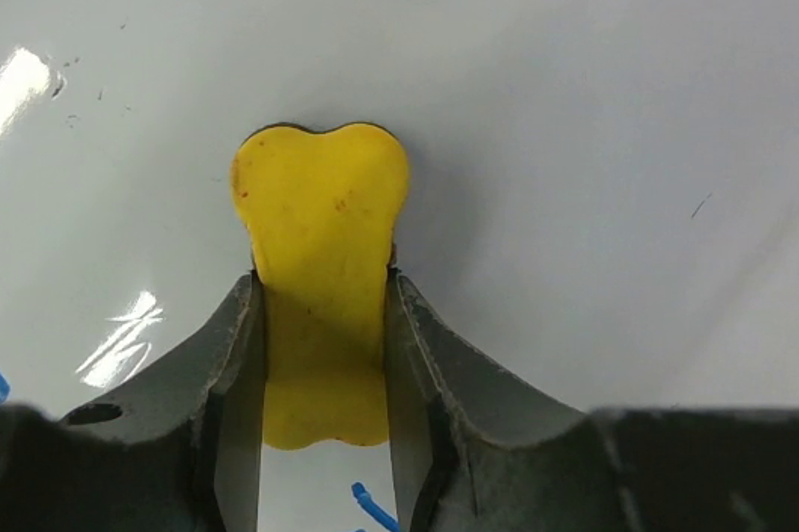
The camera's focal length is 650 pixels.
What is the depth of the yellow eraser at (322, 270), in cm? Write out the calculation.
Actual size ≈ 6.6 cm
Edge pixels: (318, 133), (329, 440)
Size in the image = √((329 − 318)² + (440 − 133)²) = 307 px
Distance from the camera = focal length × actual size ÷ size in the image = 650 × 6.6 ÷ 307 = 14.0 cm
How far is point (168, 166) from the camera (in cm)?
14.7
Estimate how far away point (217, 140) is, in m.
0.147
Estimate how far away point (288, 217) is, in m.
0.134
